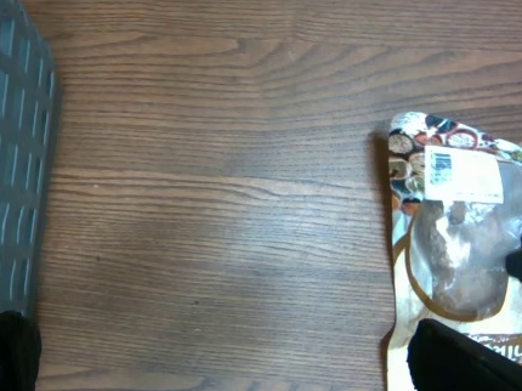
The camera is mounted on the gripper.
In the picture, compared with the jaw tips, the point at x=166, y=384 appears lower.
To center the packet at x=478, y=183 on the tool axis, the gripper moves 20 cm right and 5 cm down.
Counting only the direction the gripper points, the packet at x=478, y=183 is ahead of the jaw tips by 21 cm.
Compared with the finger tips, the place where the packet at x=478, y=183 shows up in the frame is higher.
